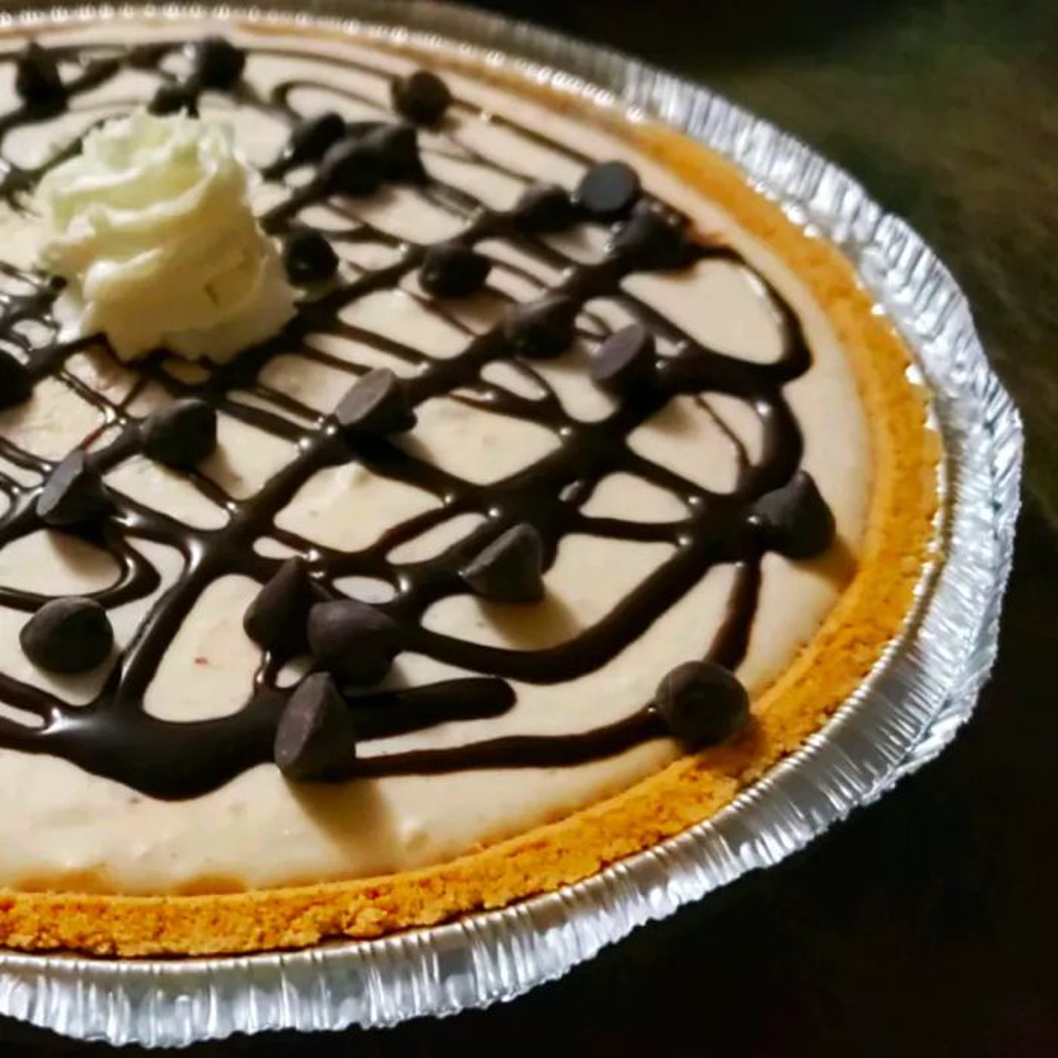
Checking the chocolate chip seen at (316, 733) against the whipped cream swirl seen at (160, 241), the farther from the camera turns out to be the whipped cream swirl.
For the chocolate chip seen at (316, 733), the width is 0.3 in.
The whipped cream swirl seen at (160, 241) has a width of 1.4 in.
